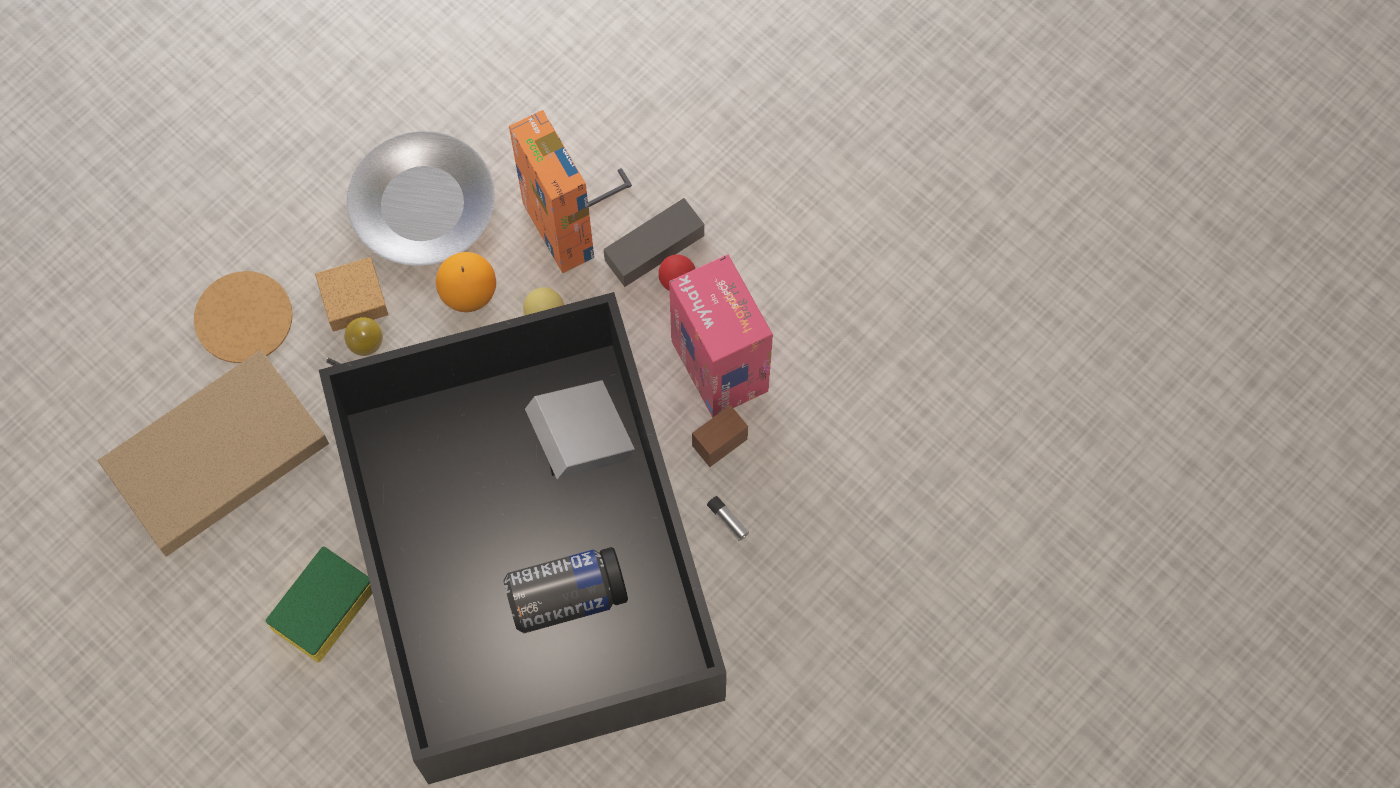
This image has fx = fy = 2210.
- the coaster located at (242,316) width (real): 10 cm
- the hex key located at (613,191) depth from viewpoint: 236 cm
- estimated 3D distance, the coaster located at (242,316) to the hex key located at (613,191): 41 cm
